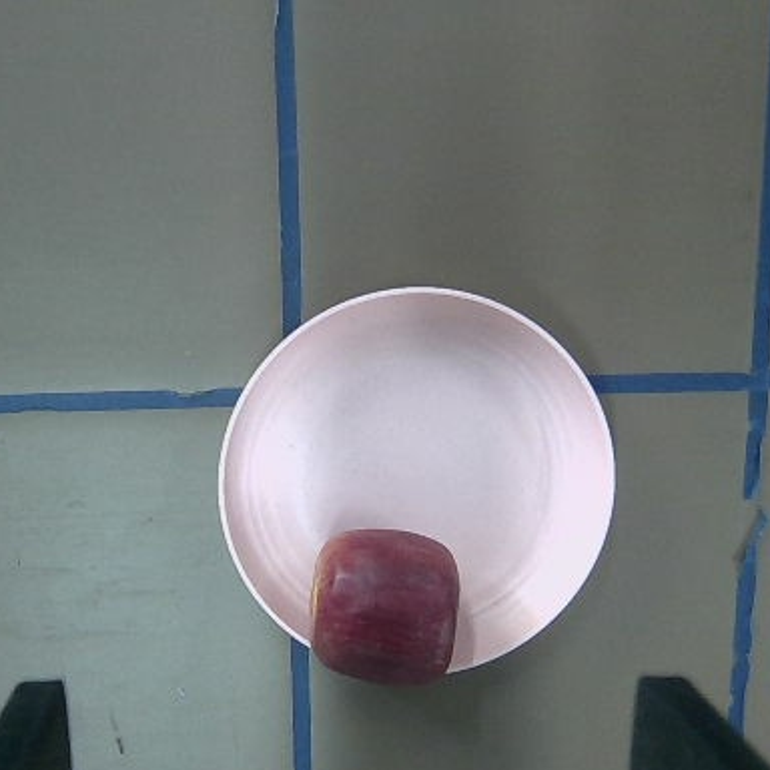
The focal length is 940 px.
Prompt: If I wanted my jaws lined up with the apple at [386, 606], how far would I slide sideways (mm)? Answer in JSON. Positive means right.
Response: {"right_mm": 30}

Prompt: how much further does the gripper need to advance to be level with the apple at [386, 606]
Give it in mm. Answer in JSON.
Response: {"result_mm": 261}

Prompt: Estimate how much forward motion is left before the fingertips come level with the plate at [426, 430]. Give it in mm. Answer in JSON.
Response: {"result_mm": 329}

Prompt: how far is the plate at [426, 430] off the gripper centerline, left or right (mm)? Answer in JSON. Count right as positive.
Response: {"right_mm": 55}

